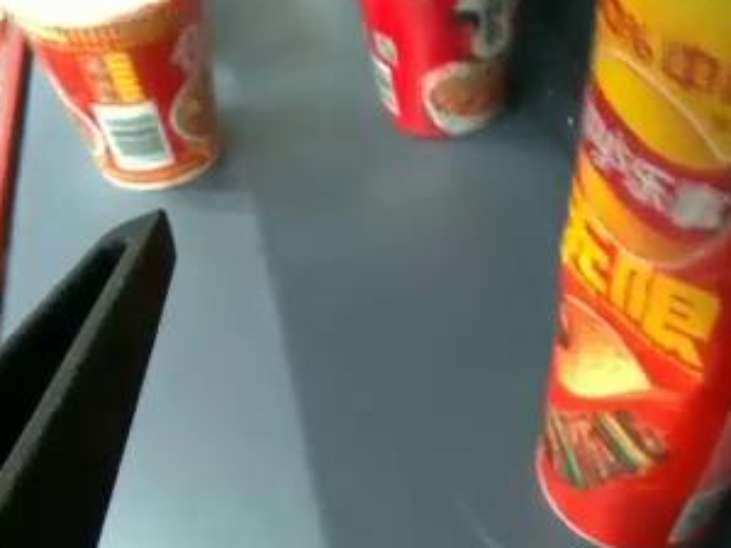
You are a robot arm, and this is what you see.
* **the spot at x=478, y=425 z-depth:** 32.1 cm
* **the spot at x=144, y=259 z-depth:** 11.3 cm
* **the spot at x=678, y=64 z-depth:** 14.8 cm
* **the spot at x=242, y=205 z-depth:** 41.9 cm
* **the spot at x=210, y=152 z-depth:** 43.9 cm
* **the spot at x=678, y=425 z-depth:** 21.3 cm
